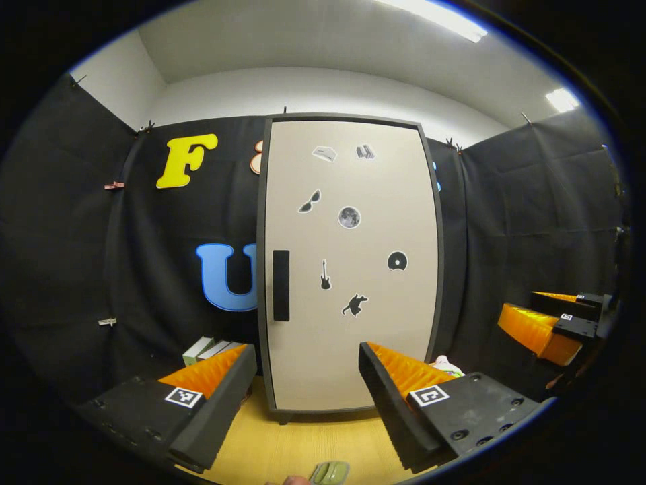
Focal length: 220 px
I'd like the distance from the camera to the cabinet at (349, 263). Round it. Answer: Looks like 41 centimeters.
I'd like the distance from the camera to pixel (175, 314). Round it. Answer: Looks like 72 centimeters.
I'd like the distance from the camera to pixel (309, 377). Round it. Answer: Looks like 39 centimeters.
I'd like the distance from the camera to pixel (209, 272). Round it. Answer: Looks like 78 centimeters.
